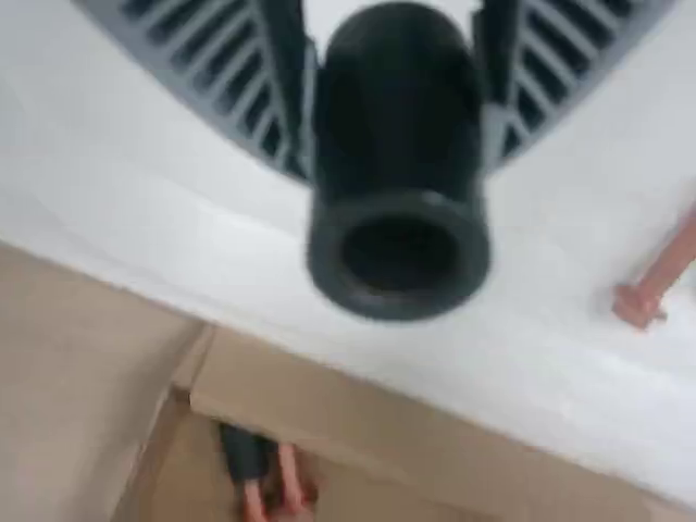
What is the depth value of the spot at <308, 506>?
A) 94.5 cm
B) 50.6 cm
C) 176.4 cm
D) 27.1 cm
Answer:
D)
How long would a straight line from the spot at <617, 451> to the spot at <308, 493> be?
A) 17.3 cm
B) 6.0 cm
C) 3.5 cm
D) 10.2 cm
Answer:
A)
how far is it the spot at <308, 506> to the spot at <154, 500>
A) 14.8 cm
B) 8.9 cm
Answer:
B)
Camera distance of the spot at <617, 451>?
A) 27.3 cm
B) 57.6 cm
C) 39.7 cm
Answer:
A)
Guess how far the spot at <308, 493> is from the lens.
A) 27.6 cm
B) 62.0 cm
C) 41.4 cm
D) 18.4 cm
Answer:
A)
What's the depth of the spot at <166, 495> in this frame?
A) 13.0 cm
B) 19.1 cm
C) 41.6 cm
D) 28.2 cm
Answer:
D)
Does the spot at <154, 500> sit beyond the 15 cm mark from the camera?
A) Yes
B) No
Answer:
A)
